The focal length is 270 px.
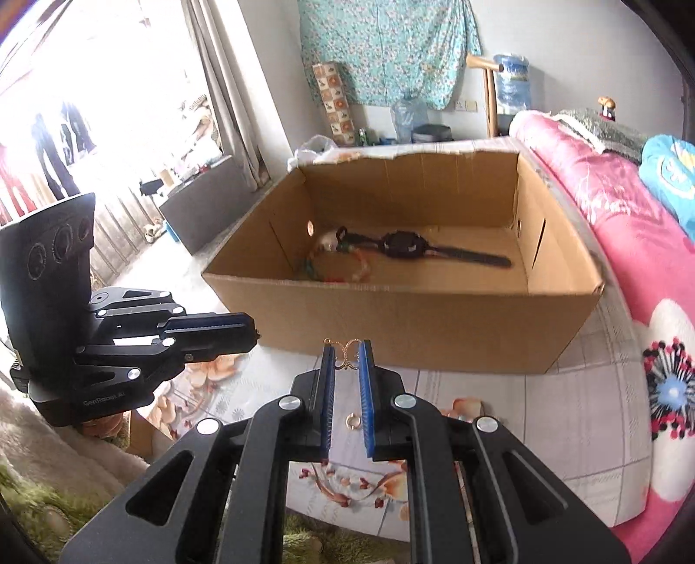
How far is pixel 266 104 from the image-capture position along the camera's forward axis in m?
1.417

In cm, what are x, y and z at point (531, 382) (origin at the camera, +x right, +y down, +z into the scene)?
(15.9, 8.2, 17.6)

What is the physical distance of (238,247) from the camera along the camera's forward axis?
0.839ft

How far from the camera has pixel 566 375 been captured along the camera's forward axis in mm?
162

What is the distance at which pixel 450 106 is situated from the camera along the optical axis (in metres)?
1.513

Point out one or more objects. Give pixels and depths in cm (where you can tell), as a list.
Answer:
- counter [564, 416]
- cardboard box [434, 321]: 15.7 cm

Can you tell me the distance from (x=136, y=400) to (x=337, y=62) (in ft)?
7.354

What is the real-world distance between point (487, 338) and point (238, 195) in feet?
5.566

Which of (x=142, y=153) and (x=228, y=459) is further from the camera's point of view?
(x=142, y=153)

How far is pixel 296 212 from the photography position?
34.8 cm

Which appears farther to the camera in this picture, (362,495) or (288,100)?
(288,100)

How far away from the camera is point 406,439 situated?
0.069 metres

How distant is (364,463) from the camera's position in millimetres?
175

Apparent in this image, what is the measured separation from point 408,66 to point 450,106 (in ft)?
1.398

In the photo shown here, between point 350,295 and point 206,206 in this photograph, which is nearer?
point 350,295

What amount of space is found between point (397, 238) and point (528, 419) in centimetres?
24.8

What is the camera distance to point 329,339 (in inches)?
8.53

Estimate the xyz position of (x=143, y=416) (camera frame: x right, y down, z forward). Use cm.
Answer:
(-25.7, 16.5, 23.8)
